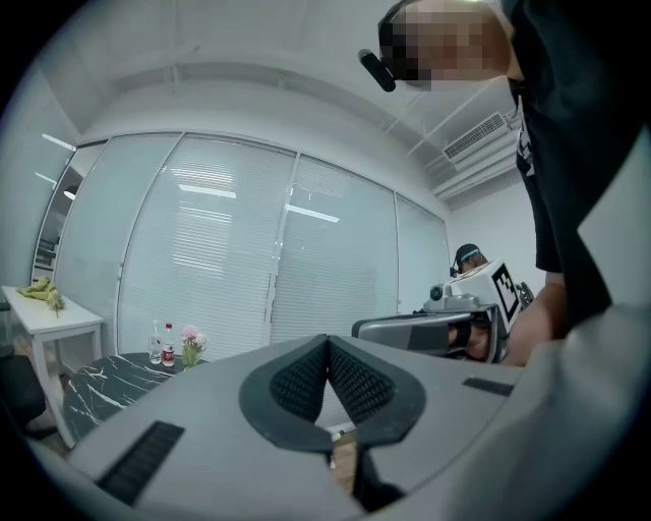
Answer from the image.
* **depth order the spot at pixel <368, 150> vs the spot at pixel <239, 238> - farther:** The spot at pixel <368, 150>.
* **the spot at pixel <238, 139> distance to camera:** 1031 mm.
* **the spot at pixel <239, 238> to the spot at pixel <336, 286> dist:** 755 mm.
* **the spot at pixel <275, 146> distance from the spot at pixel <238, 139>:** 340 mm.
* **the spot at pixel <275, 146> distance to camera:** 1126 mm.
